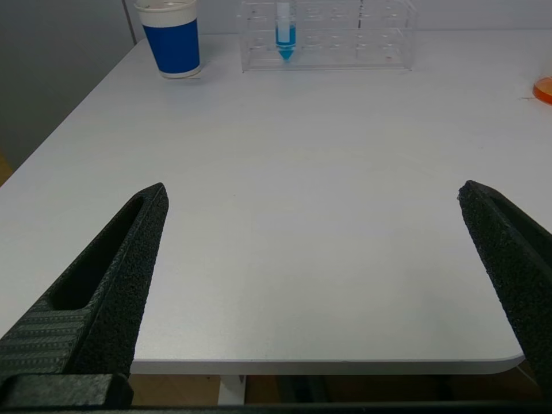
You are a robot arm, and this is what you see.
### Depth of the white table @ (x=299, y=229) from the viewer? Use a full sentence.
The estimated depth of the white table @ (x=299, y=229) from the camera is 11.3 inches.

### Along the viewing direction, how far away is the spot at pixel (x=320, y=282)? Use a full sentence.
The distance between the lens and the spot at pixel (x=320, y=282) is 9.8 inches.

### What is the distance between the camera and the spot at pixel (x=174, y=292)? Tell me briefly.
The depth of the spot at pixel (x=174, y=292) is 9.8 inches.

### How much farther off is the spot at pixel (x=66, y=48) than the spot at pixel (x=285, y=239)? Use a full sentence.
How much farther the spot at pixel (x=66, y=48) is than the spot at pixel (x=285, y=239) from the camera: 19.6 inches.

### Can you tell me whether the spot at pixel (x=173, y=89) or the spot at pixel (x=285, y=365) is closer to the camera? Use a full sentence.
For the spot at pixel (x=173, y=89) versus the spot at pixel (x=285, y=365), closer to the camera is the spot at pixel (x=285, y=365).

### Distance of the spot at pixel (x=471, y=380) from the lens? Use a full sentence.
The spot at pixel (x=471, y=380) is at a depth of 8.8 inches.

